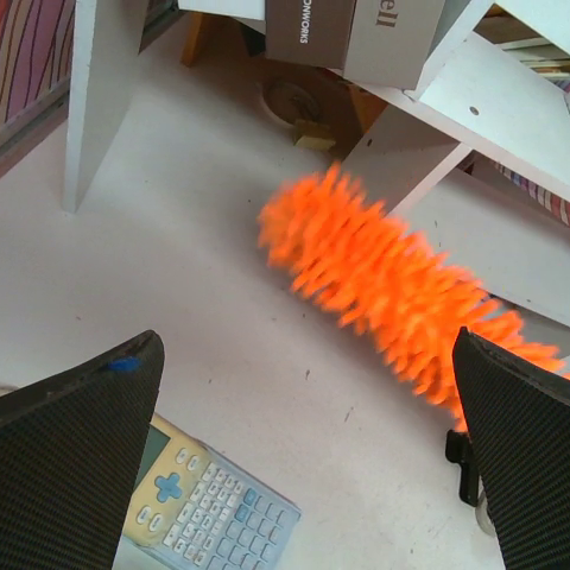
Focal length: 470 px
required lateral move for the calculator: Left.
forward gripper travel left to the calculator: 0.006 meters.
